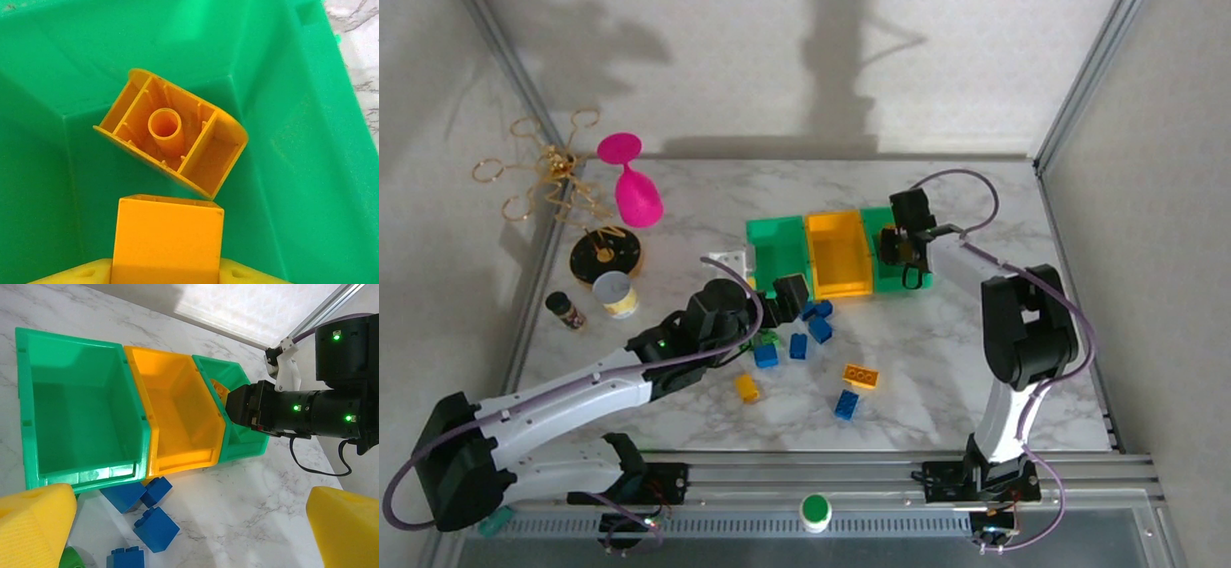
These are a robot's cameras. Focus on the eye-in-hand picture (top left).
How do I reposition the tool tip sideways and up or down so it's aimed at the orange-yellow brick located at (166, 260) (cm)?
right: 0.1 / up: 1.4
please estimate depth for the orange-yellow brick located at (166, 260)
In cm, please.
8.0
